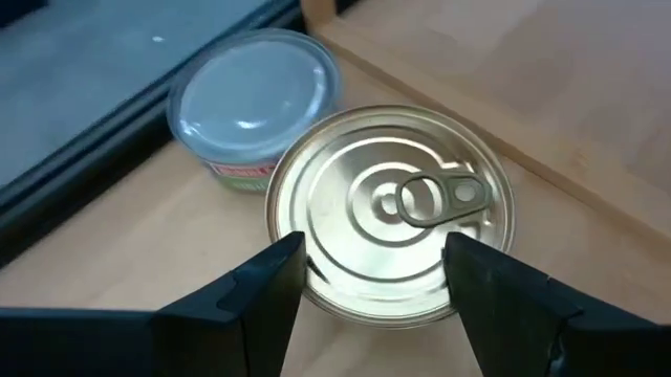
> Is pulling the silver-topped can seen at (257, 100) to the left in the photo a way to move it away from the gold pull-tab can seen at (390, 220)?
yes
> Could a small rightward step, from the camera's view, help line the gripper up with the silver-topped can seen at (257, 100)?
no
